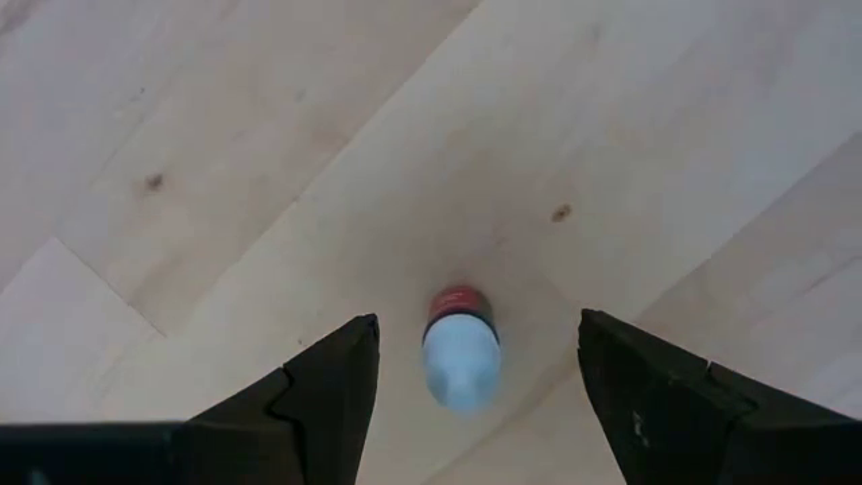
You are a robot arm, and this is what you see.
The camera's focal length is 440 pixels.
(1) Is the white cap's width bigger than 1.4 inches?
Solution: no
